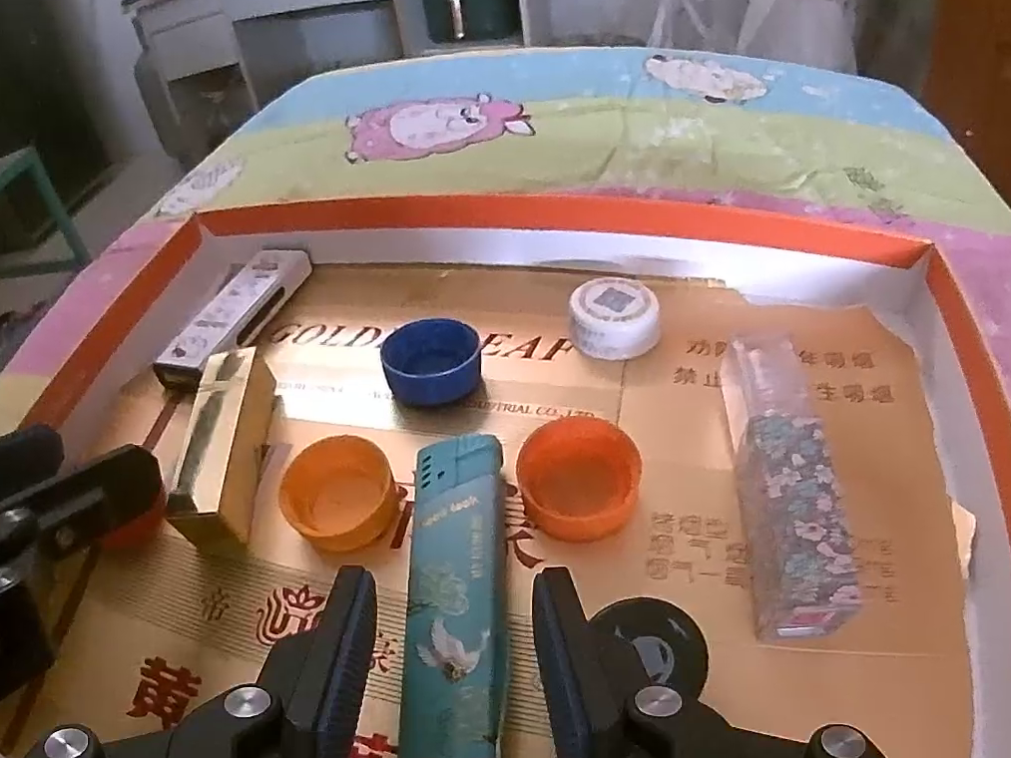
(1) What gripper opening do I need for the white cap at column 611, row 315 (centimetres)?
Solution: about 3 cm
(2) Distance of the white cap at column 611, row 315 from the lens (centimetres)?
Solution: about 18 cm
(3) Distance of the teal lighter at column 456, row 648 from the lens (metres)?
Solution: about 0.12 m
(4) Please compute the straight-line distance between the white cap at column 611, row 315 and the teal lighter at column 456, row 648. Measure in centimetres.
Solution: about 11 cm
